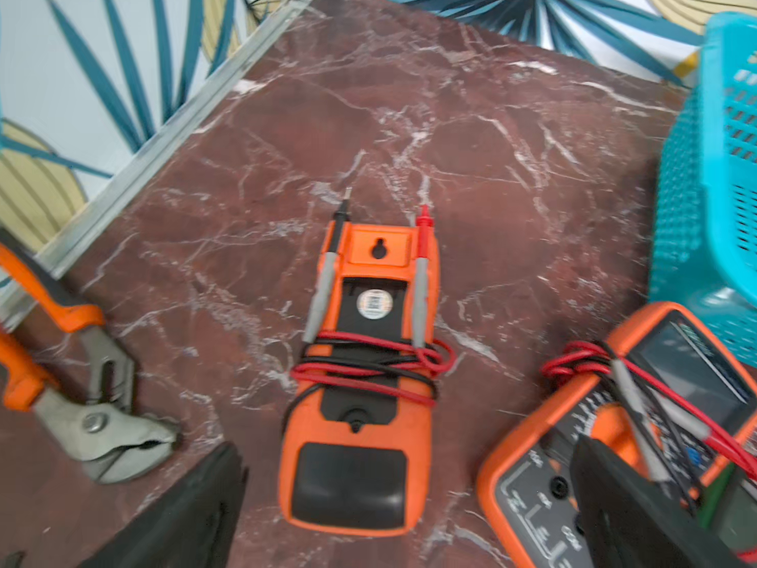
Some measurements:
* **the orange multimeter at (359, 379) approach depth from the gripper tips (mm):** 82
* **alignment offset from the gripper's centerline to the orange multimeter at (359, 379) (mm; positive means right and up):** -27, -56
